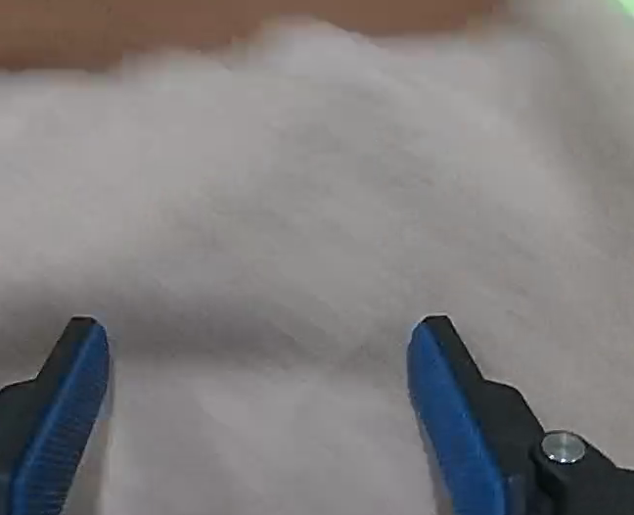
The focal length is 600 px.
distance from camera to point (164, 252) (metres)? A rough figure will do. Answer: Somewhere near 0.14 m.
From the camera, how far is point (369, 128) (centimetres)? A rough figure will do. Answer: About 15 cm from the camera.
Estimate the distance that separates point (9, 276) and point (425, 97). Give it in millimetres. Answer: It comes to 114 mm.
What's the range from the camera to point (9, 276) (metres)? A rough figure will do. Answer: It's about 0.13 m away.
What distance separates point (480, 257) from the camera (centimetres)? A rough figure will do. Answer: Somewhere near 14 cm.
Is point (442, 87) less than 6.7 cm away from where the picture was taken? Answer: No.
